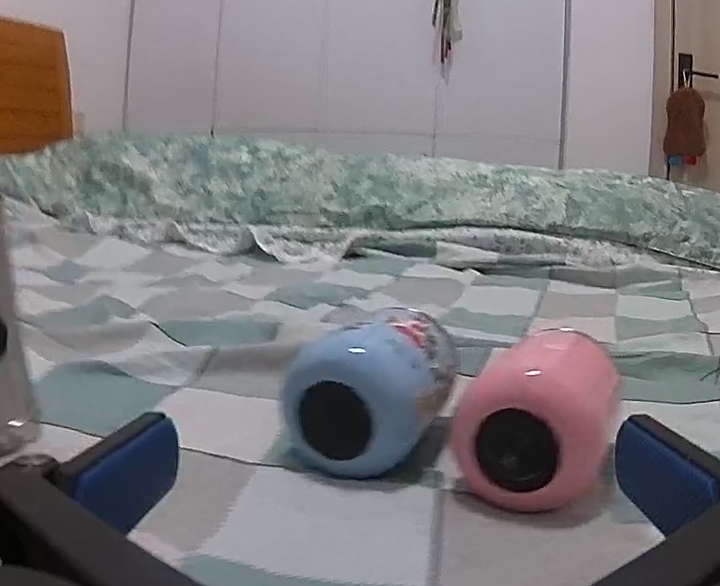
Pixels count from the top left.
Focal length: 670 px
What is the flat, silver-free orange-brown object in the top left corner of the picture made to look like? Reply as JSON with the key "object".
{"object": "wooden board, like a headboard"}

Next, the distance between the blue cup seen at column 364, row 391 and point column 530, row 31. No need to be exact. Reply in plain English.
approx 203 centimetres

Distance of point column 189, row 382 relative to the rolled green quilt seen at column 397, row 188? No need to be exact. Reply in plain English.
Close to 72 centimetres.

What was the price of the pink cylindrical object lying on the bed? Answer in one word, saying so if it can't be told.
Unknown

Determine whether point column 530, row 31 or the blue cup seen at column 364, row 391 is closer to the camera. Reply in plain English.
The blue cup seen at column 364, row 391.

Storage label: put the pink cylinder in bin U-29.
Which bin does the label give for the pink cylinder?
Bin U-29

How far from the camera would you say the rolled green quilt seen at column 397, row 188 is? No need to be exact. Reply in plain English.
I'd estimate 114 centimetres.

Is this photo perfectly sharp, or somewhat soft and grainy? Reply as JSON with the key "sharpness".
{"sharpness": "somewhat soft and grainy"}

